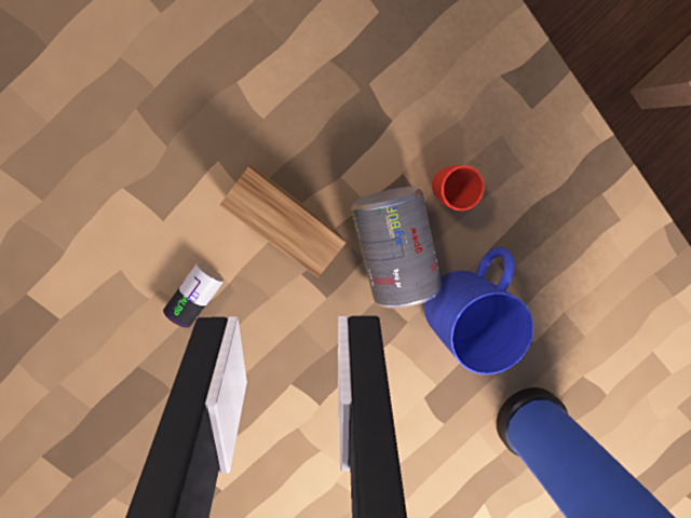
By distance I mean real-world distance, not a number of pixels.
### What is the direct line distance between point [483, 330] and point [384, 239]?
Approx. 19.4 centimeters

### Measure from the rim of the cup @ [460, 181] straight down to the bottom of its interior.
Approx. 4.4 centimeters

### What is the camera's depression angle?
Approx. 74 degrees

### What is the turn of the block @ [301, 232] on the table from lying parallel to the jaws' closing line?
Approx. 39 degrees

